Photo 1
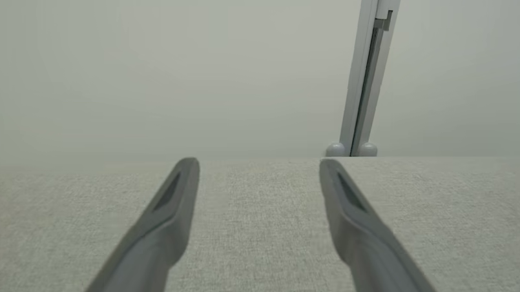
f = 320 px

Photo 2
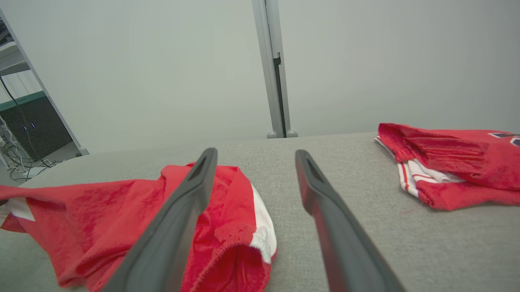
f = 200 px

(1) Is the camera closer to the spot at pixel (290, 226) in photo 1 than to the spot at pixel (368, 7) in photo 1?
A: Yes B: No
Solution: A: Yes
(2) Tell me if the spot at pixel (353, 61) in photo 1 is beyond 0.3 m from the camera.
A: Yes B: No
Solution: A: Yes
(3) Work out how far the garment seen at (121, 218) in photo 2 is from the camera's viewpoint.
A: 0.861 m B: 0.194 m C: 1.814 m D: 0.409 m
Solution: B: 0.194 m
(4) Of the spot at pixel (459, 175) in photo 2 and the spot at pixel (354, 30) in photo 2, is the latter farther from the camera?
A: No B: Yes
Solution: B: Yes
